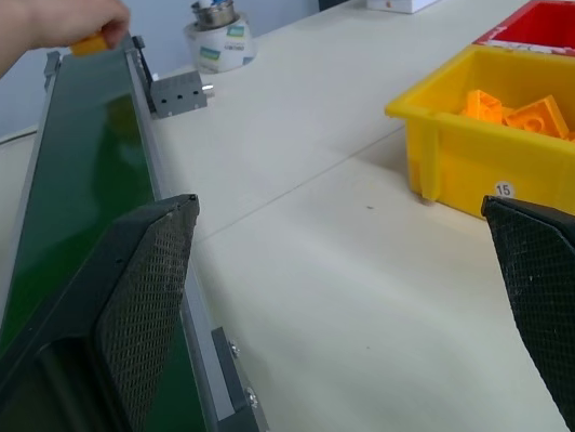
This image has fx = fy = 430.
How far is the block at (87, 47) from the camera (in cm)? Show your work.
Actual span: about 3.2 cm
Edge pixels: (73, 54), (104, 40)
Span in pixels = sqrt((104 - 73)^2 + (54 - 40)^2) = 34 px
Distance = focal length * actual span / span in pixels = 430 * 3.2 / 34 = 40.5 cm
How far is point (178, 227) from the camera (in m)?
0.092
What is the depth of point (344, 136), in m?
0.408
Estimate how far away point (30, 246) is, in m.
0.231
